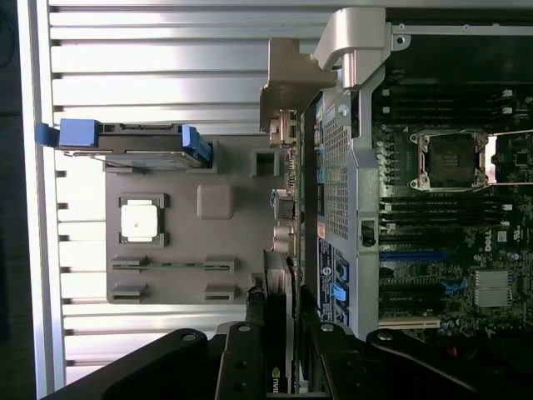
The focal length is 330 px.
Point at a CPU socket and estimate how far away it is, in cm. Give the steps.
Location: (450, 154)
Edge pixels: (418, 161), (484, 161)
Size in the image = 484 - 418 = 66 px
Real size: about 8.1 cm
Depth = focal length * real size / size in the image = 330 * 8.1 / 66 = 40.5 cm
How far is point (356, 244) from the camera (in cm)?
24.9
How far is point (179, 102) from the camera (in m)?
0.41
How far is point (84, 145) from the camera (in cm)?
24.7
